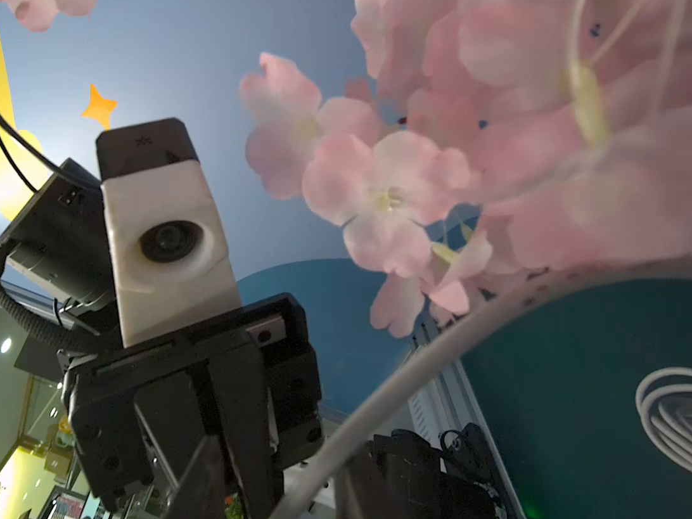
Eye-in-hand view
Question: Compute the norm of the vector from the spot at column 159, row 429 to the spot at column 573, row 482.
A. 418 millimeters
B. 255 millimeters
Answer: A

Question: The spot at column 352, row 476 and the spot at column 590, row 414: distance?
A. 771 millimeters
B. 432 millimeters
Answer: B

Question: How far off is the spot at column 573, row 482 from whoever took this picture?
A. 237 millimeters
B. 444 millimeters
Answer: B

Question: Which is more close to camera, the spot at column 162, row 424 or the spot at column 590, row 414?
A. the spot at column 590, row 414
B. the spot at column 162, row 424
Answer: B

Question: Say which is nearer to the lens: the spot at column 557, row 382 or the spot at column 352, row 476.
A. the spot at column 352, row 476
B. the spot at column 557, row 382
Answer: A

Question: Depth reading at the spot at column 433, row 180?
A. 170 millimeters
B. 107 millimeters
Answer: B

